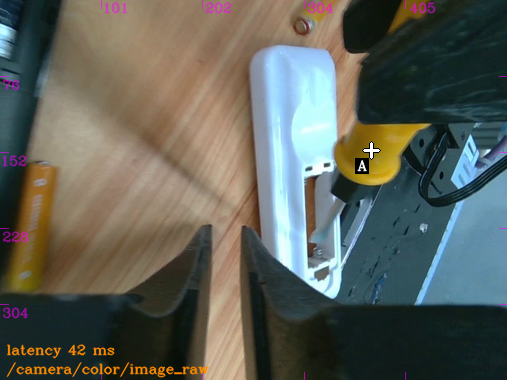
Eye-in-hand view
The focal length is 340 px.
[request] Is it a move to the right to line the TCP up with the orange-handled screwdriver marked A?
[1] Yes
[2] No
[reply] 1
